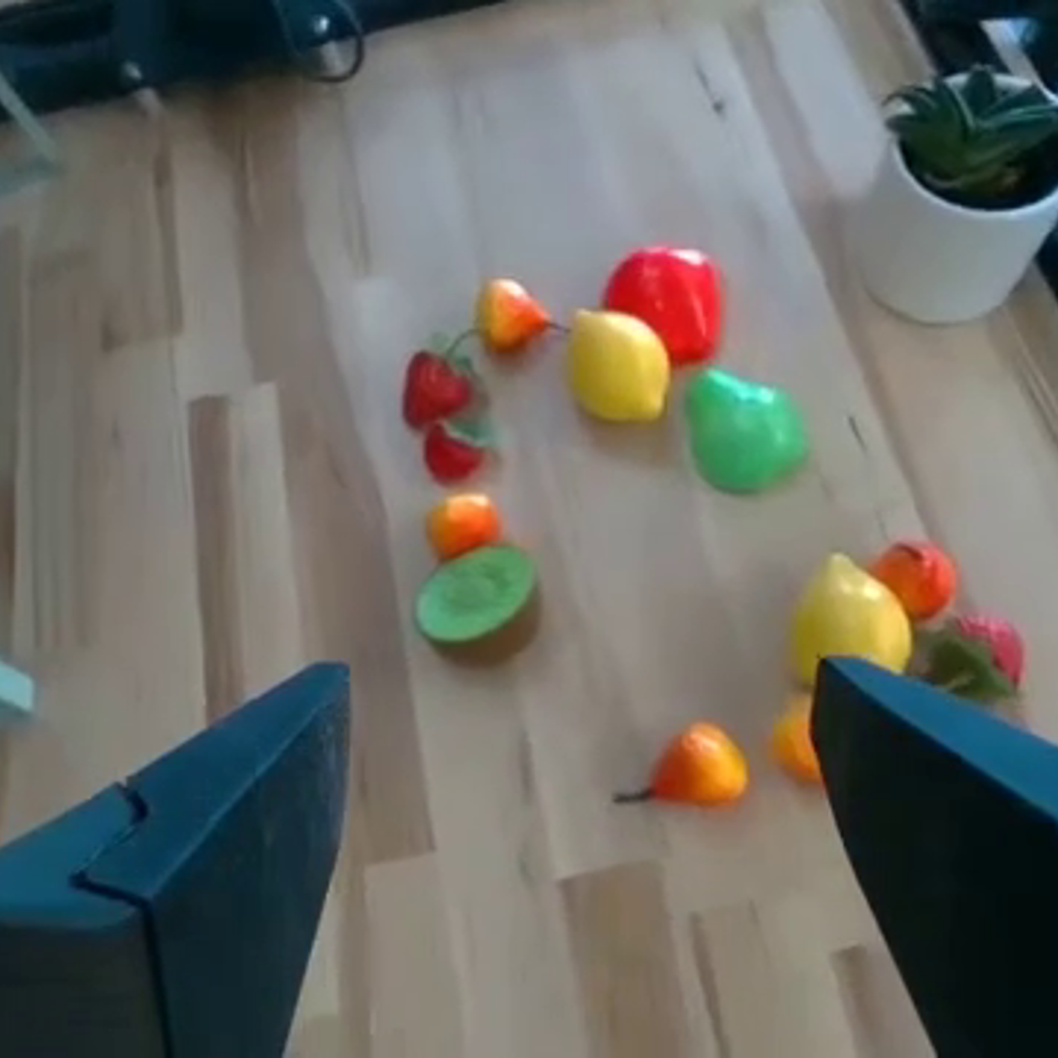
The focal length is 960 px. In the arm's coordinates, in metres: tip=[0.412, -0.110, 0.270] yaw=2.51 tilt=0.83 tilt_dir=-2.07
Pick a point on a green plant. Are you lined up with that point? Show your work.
Green plant: at (968, 180)
Going straight down, the gripper lands at: (646, 906)
Error right in the picture ≈ 0.146 m
Error up in the picture ≈ 0.260 m
Picture right, in the arm's axes = (cos(yaw), sin(yaw)) = (cos(2.51), sin(2.51)) = (-0.807, 0.590)
Picture up, in the arm's axes = (-sin(yaw), cos(yaw)) = (-0.590, -0.807)
Move = error right × picture right + error up × picture up = 0.146 × (-0.807, 0.590) + 0.260 × (-0.590, -0.807) = (-0.271, -0.124) m
Goal = tip + move = (0.412, -0.110) + (-0.271, -0.124) = (0.141, -0.234) m
Length of the move = √((-0.271)² + (-0.124)²) = 0.298 m
Lined up (within 0.02 m)? 0.298 ≥ 0.02, so no
